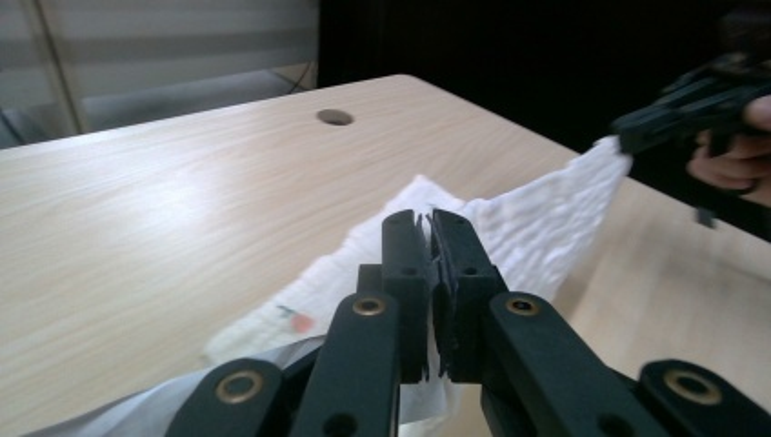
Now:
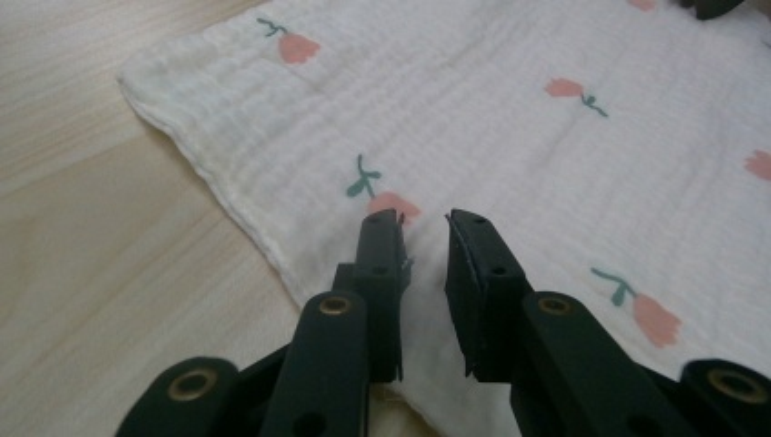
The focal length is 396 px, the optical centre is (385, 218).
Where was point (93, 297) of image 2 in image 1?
out of view
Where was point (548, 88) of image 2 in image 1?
hidden
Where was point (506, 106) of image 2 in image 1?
hidden
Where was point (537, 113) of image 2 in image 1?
hidden
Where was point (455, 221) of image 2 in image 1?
on the gripper
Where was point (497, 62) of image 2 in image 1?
hidden
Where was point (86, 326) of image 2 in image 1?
out of view
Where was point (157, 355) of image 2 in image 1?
out of view
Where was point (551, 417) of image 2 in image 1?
on the gripper
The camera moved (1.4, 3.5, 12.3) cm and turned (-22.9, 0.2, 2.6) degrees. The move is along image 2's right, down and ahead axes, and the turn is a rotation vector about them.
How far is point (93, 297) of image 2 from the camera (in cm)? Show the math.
Same point in image 1: out of view, so can't triangulate
Depth by eye ≈ 10.1 cm
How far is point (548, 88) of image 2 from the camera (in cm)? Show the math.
Same point in image 1: hidden, so can't triangulate
Depth by eye ≈ 16.9 cm
